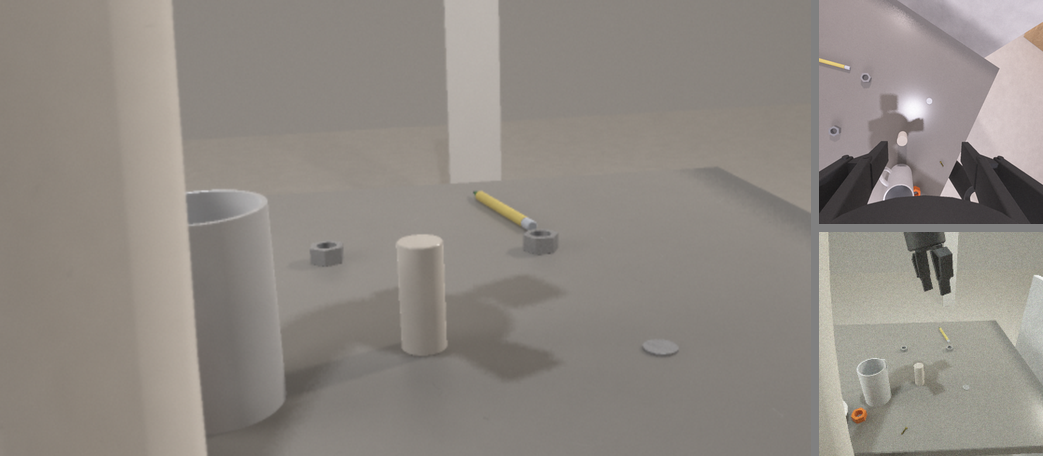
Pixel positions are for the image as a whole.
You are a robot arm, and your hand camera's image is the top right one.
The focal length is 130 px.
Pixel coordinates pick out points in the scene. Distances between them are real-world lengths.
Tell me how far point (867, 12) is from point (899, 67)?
0.594ft

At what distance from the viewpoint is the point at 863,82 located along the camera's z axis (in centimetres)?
38.1

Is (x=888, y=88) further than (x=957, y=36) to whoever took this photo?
No

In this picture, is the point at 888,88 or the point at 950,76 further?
the point at 950,76

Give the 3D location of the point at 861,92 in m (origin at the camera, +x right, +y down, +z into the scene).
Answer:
(-0.209, -0.058, 0.380)

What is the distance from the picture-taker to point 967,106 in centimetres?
45.2

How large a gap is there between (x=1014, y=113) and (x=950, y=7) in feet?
3.71

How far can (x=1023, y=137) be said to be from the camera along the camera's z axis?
4.162ft

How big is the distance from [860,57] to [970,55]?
35.7cm

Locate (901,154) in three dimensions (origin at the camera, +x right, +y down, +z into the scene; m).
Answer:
(-0.094, 0.137, 0.412)

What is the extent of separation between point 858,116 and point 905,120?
141mm

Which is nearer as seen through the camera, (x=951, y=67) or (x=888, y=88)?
(x=888, y=88)

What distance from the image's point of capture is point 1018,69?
1.23m

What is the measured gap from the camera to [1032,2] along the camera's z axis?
359 millimetres

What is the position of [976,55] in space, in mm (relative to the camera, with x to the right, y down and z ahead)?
(163, -202, 452)

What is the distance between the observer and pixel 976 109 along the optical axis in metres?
0.46

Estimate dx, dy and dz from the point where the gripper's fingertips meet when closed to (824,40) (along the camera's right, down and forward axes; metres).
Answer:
(-0.293, -0.242, 0.223)

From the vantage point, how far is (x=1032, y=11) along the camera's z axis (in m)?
0.38

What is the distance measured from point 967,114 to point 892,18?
39.4 cm

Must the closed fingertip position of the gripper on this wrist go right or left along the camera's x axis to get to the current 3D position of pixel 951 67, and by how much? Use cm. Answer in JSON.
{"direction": "right", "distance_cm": 7.5}

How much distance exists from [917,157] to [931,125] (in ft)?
0.38

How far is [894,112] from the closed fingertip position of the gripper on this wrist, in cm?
29.2

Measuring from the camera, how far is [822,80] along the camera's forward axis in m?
0.36

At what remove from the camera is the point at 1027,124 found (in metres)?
1.27
